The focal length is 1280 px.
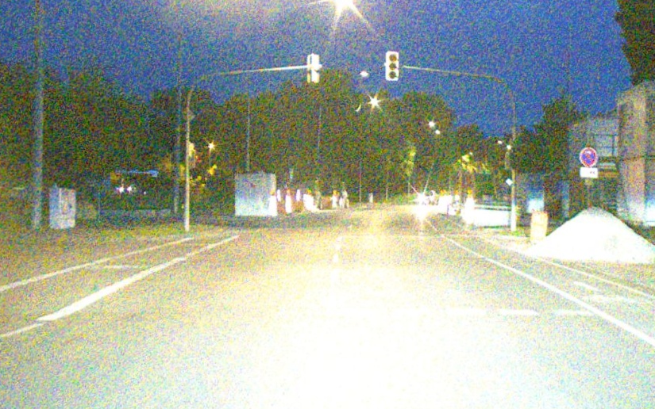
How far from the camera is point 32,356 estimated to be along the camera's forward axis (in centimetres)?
1271

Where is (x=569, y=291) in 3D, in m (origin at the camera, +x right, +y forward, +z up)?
(3.84, 20.08, -1.32)

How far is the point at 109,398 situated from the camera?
9.95 meters

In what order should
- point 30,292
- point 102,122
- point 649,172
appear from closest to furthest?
1. point 30,292
2. point 649,172
3. point 102,122

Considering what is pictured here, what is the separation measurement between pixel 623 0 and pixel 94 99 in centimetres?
2460

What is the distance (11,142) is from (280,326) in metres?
37.0

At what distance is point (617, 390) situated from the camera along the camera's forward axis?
1011cm

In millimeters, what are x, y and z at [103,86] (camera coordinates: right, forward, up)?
(-9436, 55735, 4790)

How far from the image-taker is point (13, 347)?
44.4 ft

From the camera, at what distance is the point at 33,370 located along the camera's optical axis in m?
11.7

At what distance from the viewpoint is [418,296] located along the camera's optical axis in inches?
757

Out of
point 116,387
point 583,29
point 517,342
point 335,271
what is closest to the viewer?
point 116,387

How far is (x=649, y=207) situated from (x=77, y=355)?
127 ft

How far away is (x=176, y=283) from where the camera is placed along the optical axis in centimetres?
2253

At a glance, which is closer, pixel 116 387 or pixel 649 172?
pixel 116 387

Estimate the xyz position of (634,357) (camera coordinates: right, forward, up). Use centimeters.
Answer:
(295, 1212, -141)

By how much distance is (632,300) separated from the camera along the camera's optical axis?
1875 centimetres

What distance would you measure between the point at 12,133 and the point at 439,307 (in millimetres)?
35381

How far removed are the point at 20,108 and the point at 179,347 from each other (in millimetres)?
37957

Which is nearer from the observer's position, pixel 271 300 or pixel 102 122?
pixel 271 300

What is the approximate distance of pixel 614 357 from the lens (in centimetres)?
1214

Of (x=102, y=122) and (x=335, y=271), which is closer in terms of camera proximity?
(x=335, y=271)

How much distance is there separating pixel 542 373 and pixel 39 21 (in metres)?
37.4
